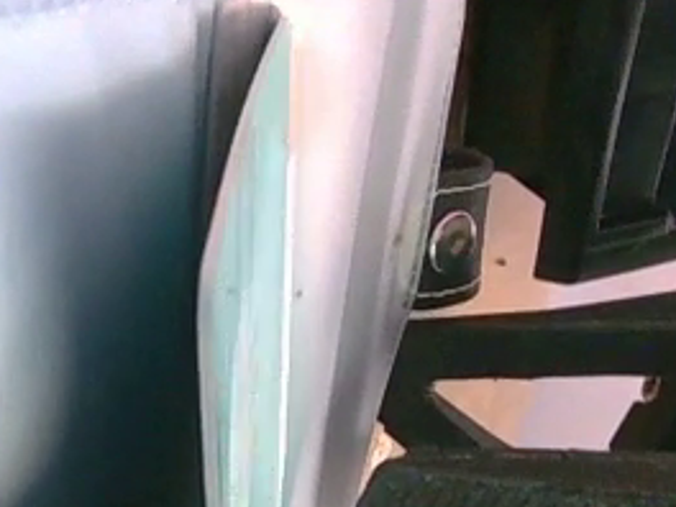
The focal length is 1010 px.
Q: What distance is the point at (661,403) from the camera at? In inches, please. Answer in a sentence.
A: Relative to the camera, the point at (661,403) sits at a depth of 7.8 in.
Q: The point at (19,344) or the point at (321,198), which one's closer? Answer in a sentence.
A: Comparing how far the point at (321,198) and the point at (19,344) are from the camera, the nearer is the point at (19,344).
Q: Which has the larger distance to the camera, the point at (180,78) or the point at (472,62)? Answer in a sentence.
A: Seen from the camera, of the point at (180,78) and the point at (472,62) the further one is the point at (472,62).
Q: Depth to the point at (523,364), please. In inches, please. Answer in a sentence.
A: The point at (523,364) sits 7.3 in from the camera.
